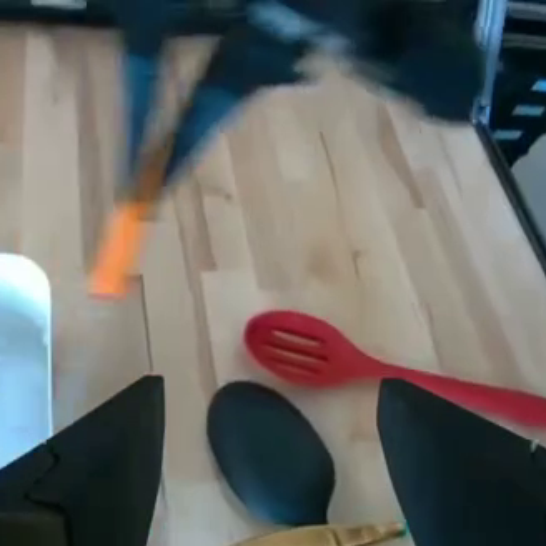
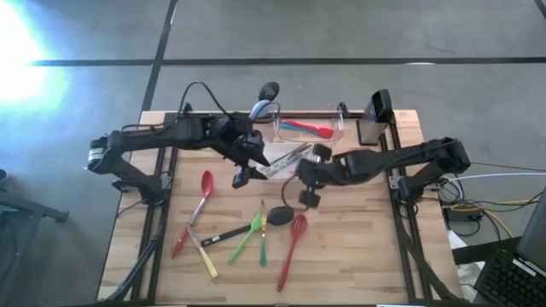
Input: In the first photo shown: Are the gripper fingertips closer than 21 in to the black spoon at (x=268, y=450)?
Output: yes
